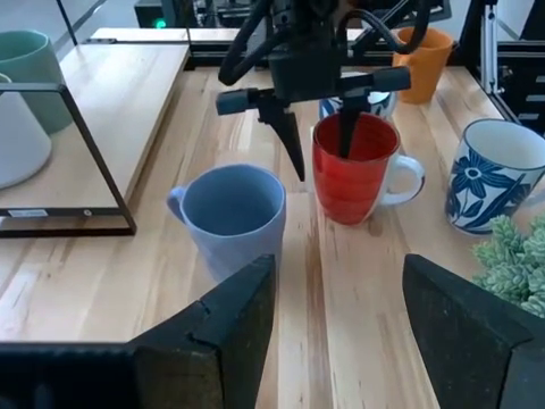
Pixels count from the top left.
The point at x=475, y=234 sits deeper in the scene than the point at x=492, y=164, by 0.074 metres.
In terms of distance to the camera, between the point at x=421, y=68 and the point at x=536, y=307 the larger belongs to the point at x=421, y=68.
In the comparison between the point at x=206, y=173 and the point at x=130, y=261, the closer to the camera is the point at x=206, y=173.
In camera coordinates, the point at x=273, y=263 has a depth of 0.105 metres.
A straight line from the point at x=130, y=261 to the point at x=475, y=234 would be 0.379 metres long.
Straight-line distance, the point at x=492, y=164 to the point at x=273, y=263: 0.303 metres.
